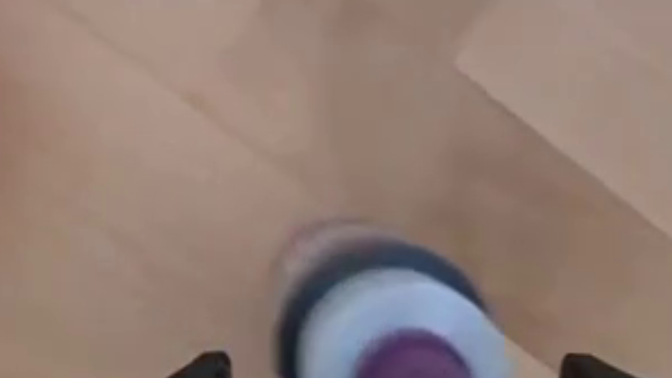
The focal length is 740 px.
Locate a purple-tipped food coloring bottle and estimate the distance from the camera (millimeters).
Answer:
[383, 356], 90 millimeters

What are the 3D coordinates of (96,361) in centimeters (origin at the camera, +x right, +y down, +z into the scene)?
(-6.1, 4.4, 18.3)

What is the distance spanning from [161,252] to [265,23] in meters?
0.063

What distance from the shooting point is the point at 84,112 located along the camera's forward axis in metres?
0.184

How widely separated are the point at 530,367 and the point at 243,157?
0.308 ft

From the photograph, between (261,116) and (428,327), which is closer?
(428,327)

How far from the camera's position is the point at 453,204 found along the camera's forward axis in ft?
0.628

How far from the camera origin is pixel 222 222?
0.186 metres

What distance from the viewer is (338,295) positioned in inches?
3.81

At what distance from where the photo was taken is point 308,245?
187 mm

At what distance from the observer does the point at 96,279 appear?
0.183 metres

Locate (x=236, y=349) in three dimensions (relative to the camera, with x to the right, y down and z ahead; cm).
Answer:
(-2.6, 4.1, 18.6)

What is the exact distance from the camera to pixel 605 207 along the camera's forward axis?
0.639 feet

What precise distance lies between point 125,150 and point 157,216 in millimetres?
18

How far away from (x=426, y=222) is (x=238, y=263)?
0.049m

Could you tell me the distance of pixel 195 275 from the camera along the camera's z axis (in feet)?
0.608

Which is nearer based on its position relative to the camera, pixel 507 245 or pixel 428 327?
pixel 428 327

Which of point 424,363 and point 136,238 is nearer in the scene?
point 424,363
